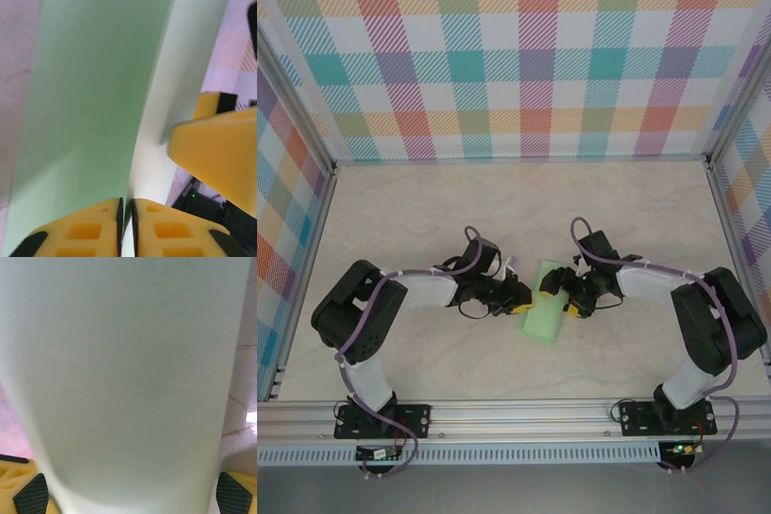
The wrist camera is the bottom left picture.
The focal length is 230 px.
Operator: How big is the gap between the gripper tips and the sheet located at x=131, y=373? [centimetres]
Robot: 4.6
